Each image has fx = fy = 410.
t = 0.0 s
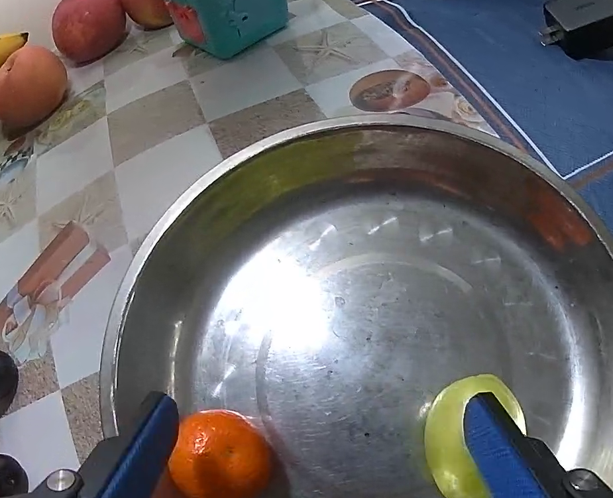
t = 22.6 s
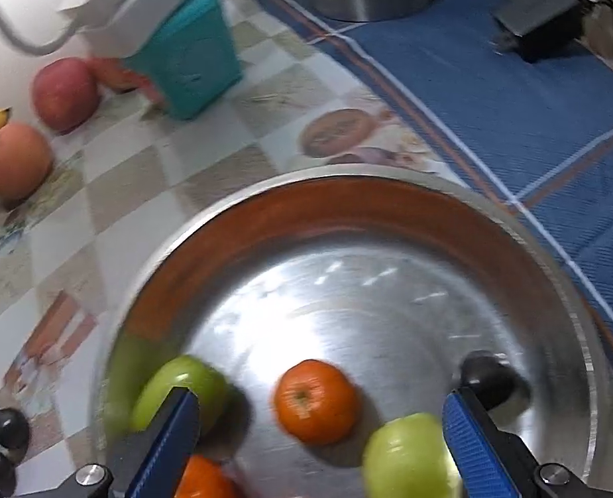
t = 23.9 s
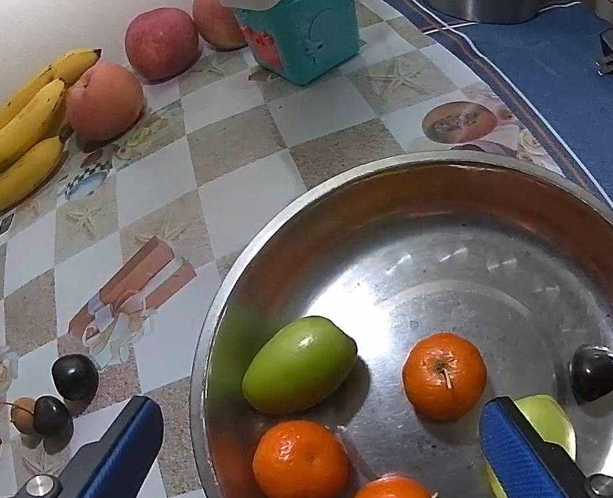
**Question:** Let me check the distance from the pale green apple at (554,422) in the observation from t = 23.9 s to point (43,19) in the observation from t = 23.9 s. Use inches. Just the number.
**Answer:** 21.3

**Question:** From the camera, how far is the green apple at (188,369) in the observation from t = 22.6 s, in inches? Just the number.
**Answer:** 6.6

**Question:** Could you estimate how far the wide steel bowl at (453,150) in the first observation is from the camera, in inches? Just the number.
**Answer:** 7.2

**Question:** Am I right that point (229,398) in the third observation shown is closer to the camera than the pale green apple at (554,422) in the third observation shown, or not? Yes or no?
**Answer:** no

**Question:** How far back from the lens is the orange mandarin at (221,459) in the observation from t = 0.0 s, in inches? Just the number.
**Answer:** 5.0

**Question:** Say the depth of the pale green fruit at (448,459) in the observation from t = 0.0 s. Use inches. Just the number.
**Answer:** 4.7

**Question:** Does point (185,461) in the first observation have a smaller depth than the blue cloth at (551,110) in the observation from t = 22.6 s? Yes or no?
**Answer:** yes

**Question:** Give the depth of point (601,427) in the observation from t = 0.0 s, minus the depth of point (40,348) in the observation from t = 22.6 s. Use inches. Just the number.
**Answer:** -4.1

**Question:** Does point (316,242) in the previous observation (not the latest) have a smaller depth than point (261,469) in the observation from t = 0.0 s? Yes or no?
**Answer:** no

